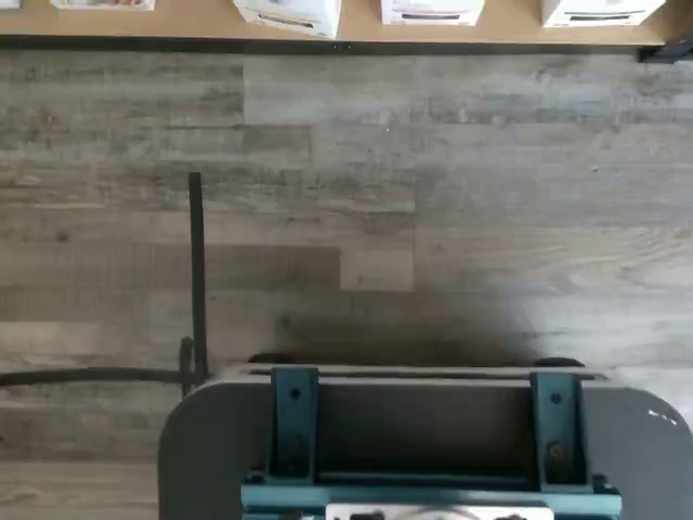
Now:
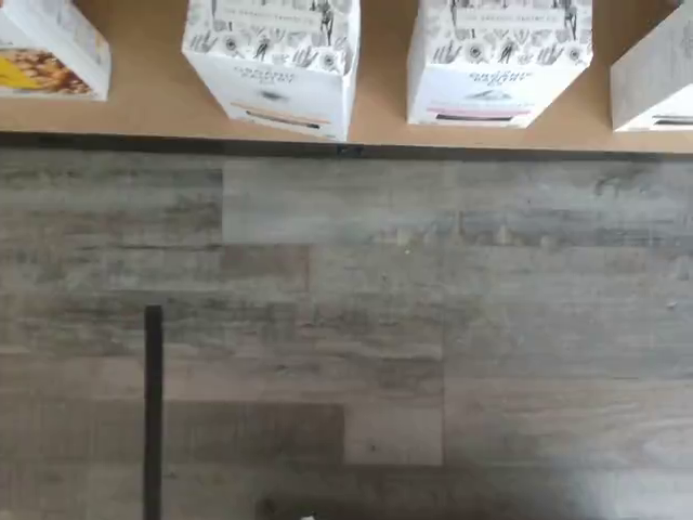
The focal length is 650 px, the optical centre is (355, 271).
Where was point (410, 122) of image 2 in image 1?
[385, 22]
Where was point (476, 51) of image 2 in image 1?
out of view
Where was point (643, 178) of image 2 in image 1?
[576, 66]
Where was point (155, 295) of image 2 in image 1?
[195, 164]
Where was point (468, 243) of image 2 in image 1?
[435, 122]
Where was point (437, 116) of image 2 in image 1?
[402, 15]
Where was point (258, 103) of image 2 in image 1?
[266, 7]
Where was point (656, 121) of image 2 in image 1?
[570, 18]
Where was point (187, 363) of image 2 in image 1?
[221, 216]
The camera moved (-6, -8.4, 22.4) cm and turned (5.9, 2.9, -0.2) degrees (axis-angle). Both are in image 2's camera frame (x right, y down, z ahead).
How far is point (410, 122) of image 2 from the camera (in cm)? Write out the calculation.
In image 1: (385, 22)
Lens distortion: small
With the camera's turn undone = (385, 22) rotated by (-5.9, -2.9, 0.2) degrees = (352, 96)
Shift in x = 352 - 410 = -58 px
Pixels from centre = 352 - 355 = -3 px
Depth = (focal length × move right - pixels from centre × move ahead) / shift = (650 × (-6) - (-3) × 22.4) / (-58) = (-3900 - (-67.2)) / (-58) = -3832.8 / (-58) = 66.1 cm
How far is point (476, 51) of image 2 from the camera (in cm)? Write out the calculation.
In image 1: out of view, so can't triangulate
Depth ≈ 47.6 cm
